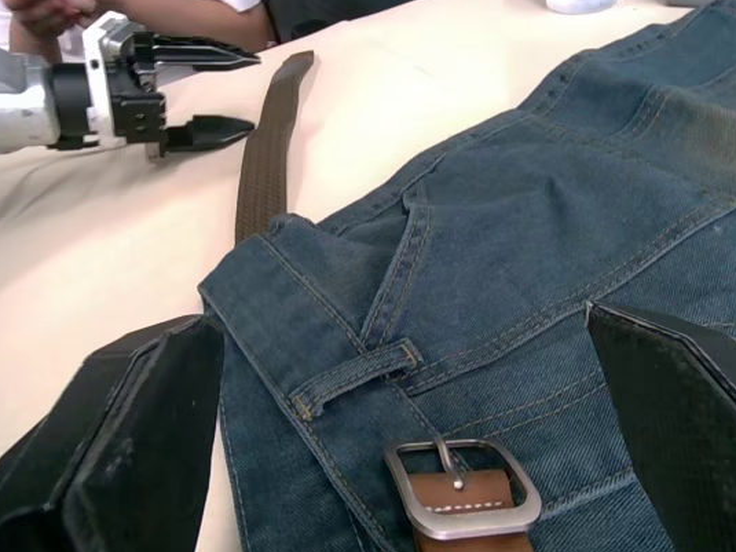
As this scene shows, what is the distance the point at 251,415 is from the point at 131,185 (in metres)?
0.263

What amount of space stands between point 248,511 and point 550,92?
1.054 ft

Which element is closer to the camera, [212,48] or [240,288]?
[240,288]

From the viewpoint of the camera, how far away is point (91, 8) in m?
0.526

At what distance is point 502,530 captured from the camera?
0.152 m

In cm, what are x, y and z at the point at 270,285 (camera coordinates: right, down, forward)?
(-4.9, 0.5, 27.0)

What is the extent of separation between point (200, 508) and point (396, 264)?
0.191 m

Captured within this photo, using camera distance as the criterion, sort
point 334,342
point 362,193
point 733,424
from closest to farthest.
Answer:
point 733,424 → point 334,342 → point 362,193

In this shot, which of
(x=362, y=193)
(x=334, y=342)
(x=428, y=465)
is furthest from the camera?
(x=362, y=193)

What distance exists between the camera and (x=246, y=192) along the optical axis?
35.9 cm

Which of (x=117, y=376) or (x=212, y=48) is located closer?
(x=117, y=376)

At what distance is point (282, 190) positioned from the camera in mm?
352

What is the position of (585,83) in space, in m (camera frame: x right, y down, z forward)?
(0.148, -0.131, 0.367)

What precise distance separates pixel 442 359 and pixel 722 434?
6.37 inches

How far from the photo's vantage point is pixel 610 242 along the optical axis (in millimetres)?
255

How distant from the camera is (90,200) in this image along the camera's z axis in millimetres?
405

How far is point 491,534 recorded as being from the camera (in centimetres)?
15.2

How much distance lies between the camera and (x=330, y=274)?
0.273 m

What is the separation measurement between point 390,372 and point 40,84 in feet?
0.945

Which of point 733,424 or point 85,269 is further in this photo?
point 85,269

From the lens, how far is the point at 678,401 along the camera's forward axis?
73mm

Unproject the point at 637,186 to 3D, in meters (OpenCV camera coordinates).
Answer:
(0.139, -0.046, 0.278)

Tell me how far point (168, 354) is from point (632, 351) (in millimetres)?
71
